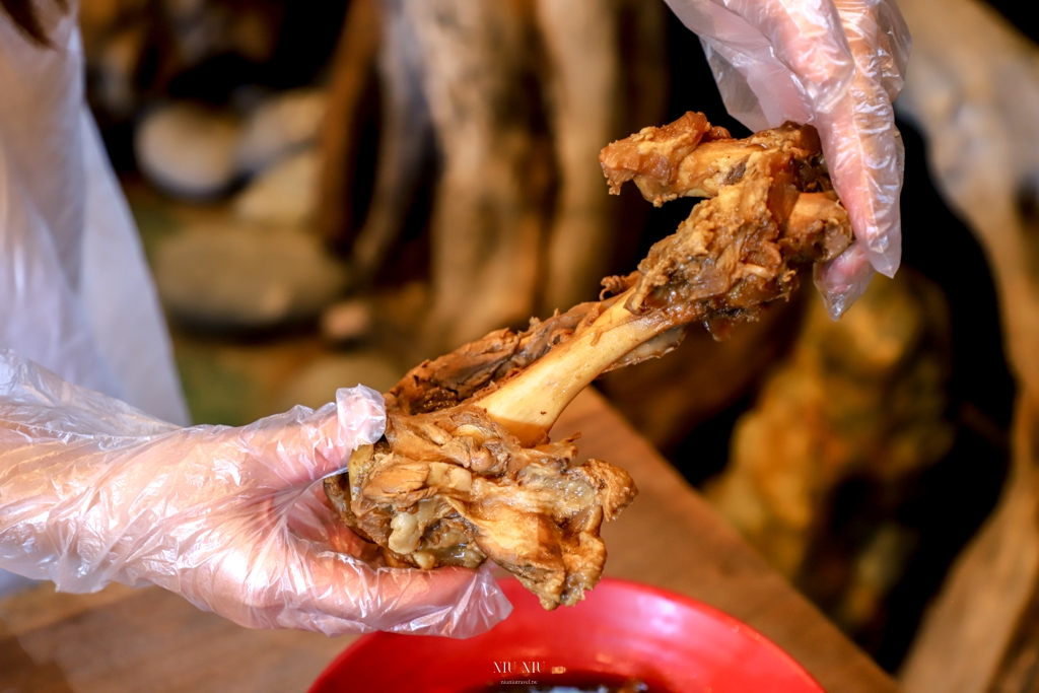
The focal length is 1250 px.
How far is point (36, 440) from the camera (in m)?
0.51
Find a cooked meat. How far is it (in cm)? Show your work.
Location: (525, 379)
Edges: (392, 562), (812, 130)
Apparent size = sqrt((812 - 392)^2 + (562 - 130)^2) = 603 px
True size ≈ 24.0 cm
Depth = focal length * true size / apparent size = 1250 * 24.0 / 603 = 49.8 cm
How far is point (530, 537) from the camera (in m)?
0.47
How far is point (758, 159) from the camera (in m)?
0.50
